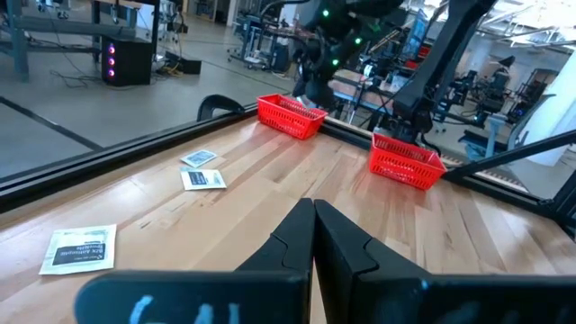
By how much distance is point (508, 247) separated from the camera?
46.3 centimetres

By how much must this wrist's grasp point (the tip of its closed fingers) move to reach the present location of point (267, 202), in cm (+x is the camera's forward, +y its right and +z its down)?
(29.8, -4.2, 3.2)

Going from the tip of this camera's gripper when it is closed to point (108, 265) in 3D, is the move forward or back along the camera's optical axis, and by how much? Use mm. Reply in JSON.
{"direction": "forward", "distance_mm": 143}

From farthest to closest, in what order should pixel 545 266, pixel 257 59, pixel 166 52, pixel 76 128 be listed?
pixel 257 59
pixel 166 52
pixel 76 128
pixel 545 266

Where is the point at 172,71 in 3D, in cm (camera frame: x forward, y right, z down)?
(348.1, -141.8, -112.3)

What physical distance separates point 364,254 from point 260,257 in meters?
0.02

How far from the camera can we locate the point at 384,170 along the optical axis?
1.938 ft

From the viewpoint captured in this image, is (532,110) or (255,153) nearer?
(255,153)

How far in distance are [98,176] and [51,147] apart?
1.74 metres

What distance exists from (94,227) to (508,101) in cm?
403.0

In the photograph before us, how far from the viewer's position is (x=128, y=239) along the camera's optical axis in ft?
0.93

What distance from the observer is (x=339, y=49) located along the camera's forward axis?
53.2 cm

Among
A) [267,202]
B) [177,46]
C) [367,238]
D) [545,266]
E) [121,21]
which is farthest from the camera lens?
[177,46]

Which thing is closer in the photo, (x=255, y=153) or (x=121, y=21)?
(x=255, y=153)

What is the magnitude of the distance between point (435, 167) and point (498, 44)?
3.50 metres

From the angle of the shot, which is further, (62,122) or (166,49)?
(166,49)

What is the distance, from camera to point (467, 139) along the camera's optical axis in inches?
110.79

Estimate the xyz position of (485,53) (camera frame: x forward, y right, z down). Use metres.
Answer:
(3.181, 2.152, -1.231)

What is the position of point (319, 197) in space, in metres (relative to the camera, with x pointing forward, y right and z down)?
(0.457, 0.046, 0.051)

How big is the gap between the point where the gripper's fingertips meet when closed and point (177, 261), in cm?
21.7

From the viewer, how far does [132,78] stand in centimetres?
289.7

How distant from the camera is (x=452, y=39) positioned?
23.82 inches

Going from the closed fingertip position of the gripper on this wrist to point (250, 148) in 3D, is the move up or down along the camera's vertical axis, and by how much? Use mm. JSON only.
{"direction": "up", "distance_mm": 51}

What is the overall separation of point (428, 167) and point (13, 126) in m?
2.30

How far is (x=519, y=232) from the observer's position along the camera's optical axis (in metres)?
0.52

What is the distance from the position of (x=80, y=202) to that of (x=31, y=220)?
46mm

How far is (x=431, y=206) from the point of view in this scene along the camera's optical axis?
0.53 m
